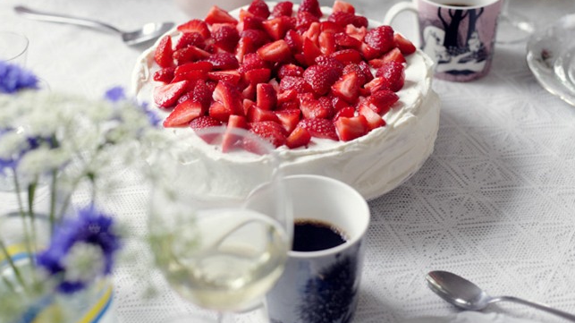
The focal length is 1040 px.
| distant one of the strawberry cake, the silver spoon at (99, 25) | The silver spoon |
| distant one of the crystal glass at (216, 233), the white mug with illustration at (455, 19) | The white mug with illustration |
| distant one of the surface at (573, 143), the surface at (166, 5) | The surface at (166, 5) |
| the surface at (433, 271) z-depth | 78.0 cm |
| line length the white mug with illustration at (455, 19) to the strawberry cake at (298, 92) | 18.2 cm |
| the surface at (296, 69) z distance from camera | 87.3 cm |
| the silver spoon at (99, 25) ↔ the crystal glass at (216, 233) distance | 45.2 cm |
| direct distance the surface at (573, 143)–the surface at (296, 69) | 25.0 cm |
